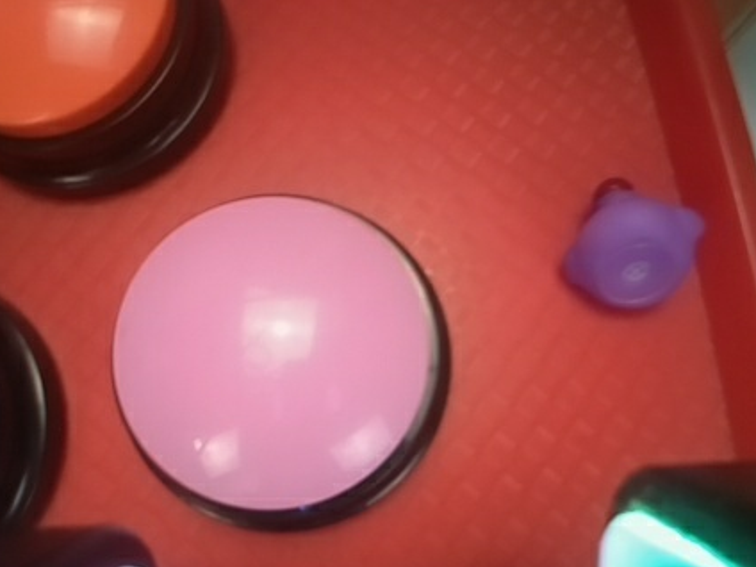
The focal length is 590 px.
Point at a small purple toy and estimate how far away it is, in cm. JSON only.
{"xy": [630, 255], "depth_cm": 15.0}
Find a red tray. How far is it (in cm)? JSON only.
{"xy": [448, 73], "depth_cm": 17.8}
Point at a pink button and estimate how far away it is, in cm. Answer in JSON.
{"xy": [282, 362], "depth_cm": 13.1}
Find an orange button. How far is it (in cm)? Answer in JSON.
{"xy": [45, 15], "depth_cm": 13.9}
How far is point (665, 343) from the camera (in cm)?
16.9
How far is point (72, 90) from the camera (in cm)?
13.9
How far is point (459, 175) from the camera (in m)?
0.174
